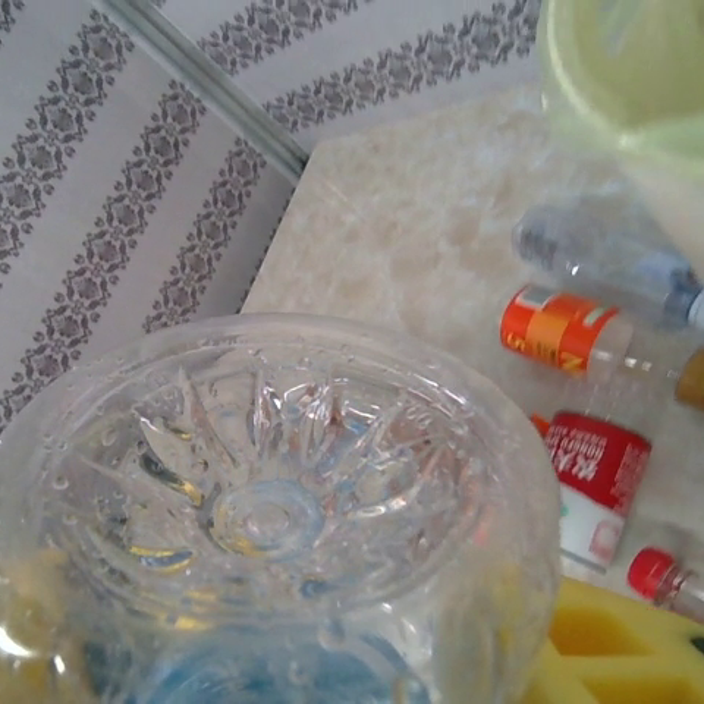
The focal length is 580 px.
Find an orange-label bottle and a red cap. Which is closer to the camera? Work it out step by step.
Orange-label bottle: at (549, 326), depth ≈ 43.3 cm
Red cap: at (653, 563), depth ≈ 33.6 cm
Depths: 33.6 < 43.3
Closer to the camera: red cap
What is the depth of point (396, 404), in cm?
11.0
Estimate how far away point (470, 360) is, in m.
0.544
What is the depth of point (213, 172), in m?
0.903
